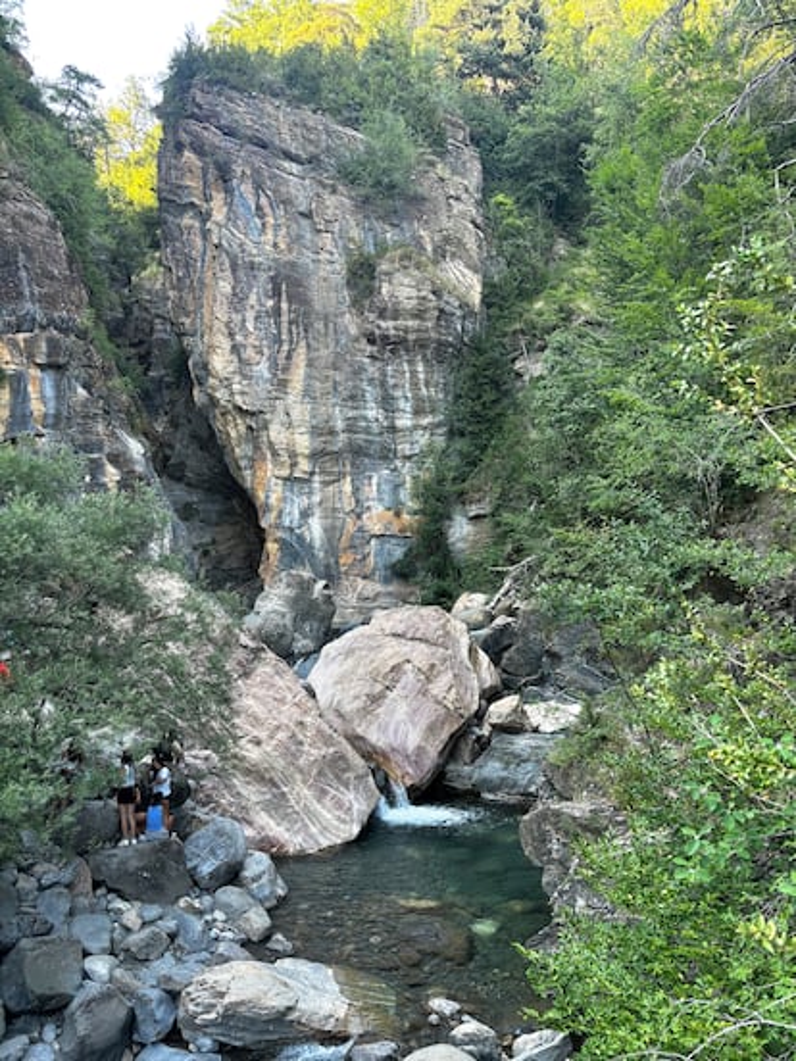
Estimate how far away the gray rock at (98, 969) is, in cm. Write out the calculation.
Opposite edges: (83, 965), (117, 965)
True size ≈ 29.4 cm
Size in pixels = 117 − 83 = 34 px
Focal length ≈ 760 px
Depth = focal length × true size / size in pixels = 760 × 29.4 / 34 = 657.2 cm
